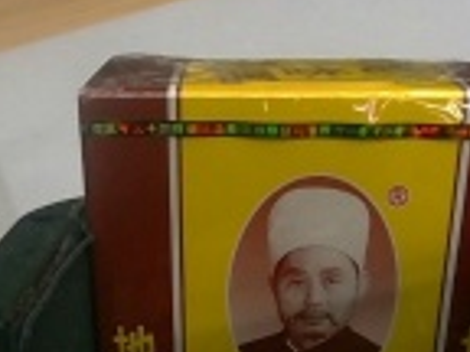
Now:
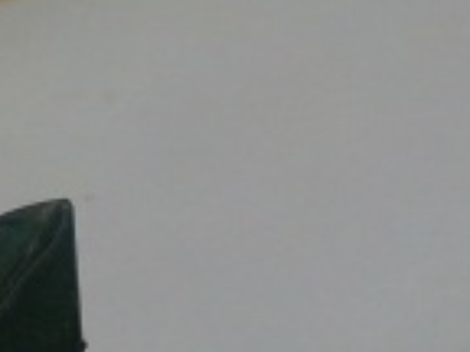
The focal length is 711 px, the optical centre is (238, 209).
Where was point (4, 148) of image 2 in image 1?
hidden
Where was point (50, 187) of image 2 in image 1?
hidden
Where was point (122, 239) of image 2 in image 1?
hidden
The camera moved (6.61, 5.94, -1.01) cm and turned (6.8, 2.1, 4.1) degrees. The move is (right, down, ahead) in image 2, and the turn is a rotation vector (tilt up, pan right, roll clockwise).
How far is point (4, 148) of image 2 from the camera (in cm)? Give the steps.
Same point in image 1: hidden, so can't triangulate
Estimated depth ≈ 30.5 cm
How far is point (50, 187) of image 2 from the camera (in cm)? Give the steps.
Same point in image 1: hidden, so can't triangulate
Estimated depth ≈ 28.6 cm
